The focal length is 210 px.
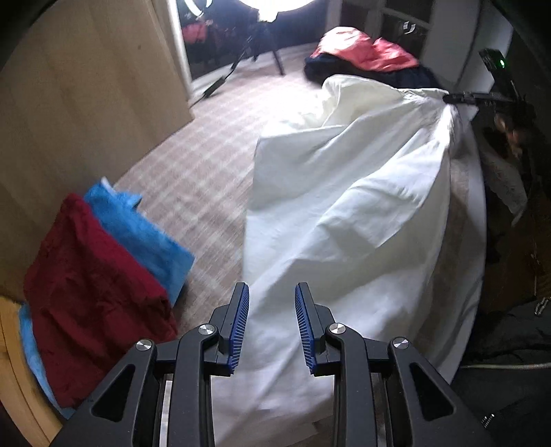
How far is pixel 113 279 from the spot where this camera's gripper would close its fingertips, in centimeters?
14.8

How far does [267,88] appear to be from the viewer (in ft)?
1.425

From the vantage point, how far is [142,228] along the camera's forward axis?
187mm

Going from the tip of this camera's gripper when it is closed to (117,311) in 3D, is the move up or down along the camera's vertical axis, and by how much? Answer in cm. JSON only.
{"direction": "down", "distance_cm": 3.5}

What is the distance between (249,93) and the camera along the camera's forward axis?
0.422 meters

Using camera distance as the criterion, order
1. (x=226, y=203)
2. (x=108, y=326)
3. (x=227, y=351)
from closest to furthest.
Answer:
(x=227, y=351)
(x=108, y=326)
(x=226, y=203)

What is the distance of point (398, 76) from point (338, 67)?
148 millimetres

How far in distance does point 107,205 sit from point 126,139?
16.7cm

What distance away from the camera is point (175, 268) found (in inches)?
7.33

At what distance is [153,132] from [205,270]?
11.45 inches

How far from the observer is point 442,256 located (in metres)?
0.230

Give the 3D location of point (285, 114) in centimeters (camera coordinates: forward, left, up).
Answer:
(37.2, -2.4, 23.2)

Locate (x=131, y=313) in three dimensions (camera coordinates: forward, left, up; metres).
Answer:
(0.142, 0.123, -0.071)

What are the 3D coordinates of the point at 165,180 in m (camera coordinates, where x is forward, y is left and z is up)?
(0.297, 0.172, 0.082)

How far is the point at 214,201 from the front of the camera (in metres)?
0.276

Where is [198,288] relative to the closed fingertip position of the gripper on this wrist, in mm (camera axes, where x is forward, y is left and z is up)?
(91, 85, -29)

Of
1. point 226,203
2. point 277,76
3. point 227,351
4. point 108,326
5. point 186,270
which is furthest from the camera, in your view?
point 277,76

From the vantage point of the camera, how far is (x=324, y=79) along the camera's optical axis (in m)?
0.434

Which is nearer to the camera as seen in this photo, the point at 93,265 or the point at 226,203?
the point at 93,265

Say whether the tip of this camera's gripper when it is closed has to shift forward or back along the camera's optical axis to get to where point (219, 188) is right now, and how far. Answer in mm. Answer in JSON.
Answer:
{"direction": "forward", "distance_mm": 155}

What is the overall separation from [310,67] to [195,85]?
305mm

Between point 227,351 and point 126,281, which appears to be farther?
point 126,281

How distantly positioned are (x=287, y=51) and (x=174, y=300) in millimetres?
920

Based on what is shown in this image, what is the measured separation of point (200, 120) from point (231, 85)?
0.588 feet

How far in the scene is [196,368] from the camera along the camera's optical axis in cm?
5.4

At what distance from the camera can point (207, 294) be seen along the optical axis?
21.9cm

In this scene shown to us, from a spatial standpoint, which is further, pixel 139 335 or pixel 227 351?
pixel 139 335
